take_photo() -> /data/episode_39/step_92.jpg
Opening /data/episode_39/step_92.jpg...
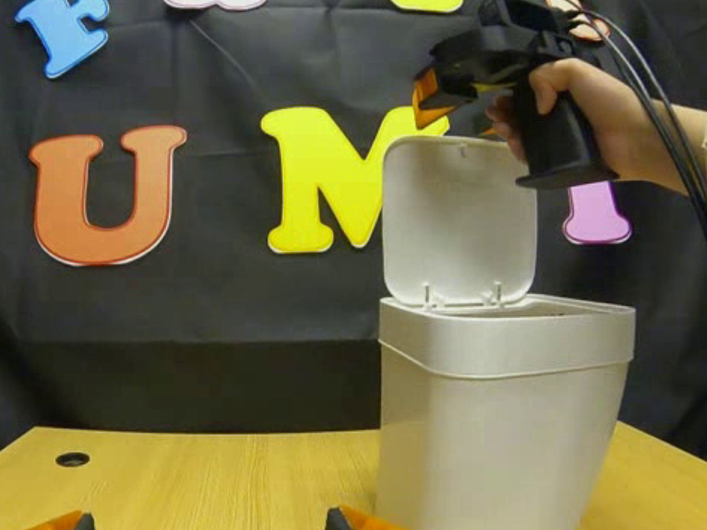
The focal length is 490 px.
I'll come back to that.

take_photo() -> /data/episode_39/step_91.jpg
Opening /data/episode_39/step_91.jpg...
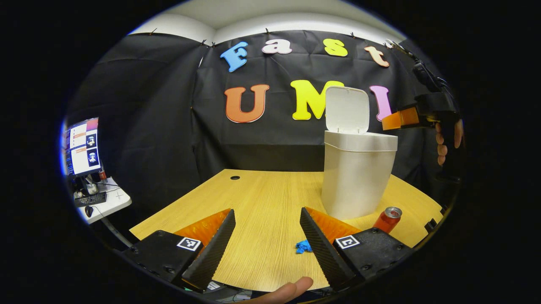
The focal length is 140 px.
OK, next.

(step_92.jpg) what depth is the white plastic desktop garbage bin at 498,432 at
about 30.4 cm
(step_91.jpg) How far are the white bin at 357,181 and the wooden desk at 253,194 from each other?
about 37.1 cm
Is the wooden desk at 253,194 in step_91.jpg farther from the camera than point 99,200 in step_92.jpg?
nope
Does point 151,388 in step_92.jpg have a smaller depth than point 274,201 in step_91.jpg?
nope
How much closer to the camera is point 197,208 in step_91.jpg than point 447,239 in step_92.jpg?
10.6 cm
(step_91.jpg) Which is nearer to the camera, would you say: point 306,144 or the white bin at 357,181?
the white bin at 357,181
